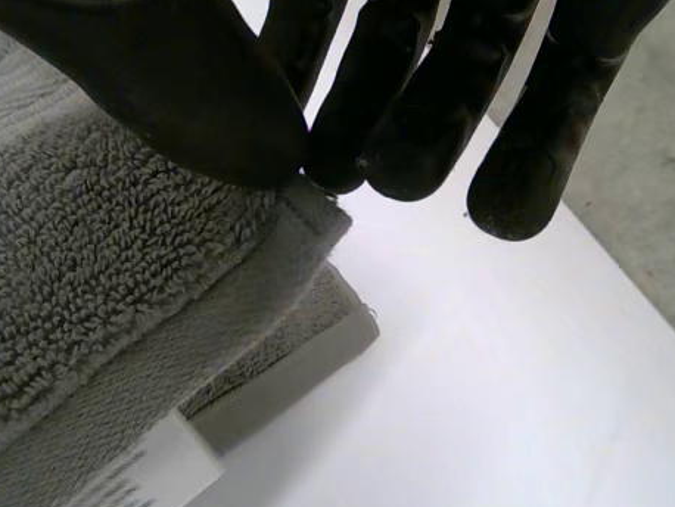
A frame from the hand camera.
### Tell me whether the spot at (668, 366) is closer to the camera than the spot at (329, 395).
No

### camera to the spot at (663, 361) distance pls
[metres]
0.546

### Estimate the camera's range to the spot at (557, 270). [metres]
0.517

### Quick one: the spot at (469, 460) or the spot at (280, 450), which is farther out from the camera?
spot at (469, 460)

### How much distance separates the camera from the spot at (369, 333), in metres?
0.312

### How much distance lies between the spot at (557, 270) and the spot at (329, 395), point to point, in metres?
0.320

